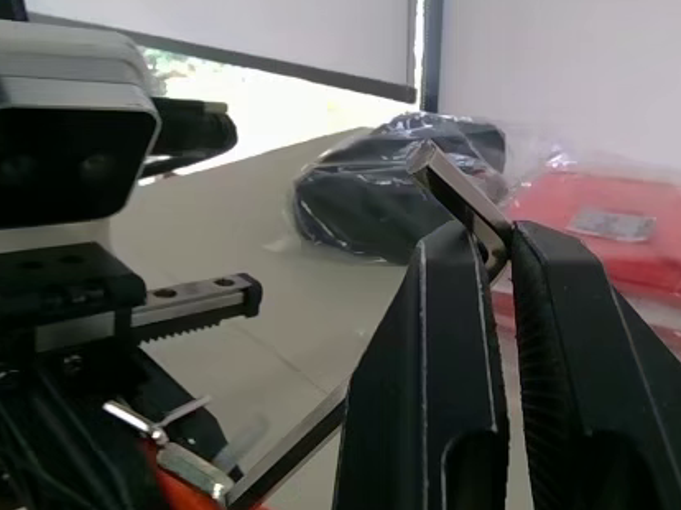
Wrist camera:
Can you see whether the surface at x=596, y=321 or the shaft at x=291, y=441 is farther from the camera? The shaft at x=291, y=441
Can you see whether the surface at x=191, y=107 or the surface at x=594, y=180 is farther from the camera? The surface at x=594, y=180
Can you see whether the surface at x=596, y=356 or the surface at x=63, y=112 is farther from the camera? The surface at x=63, y=112
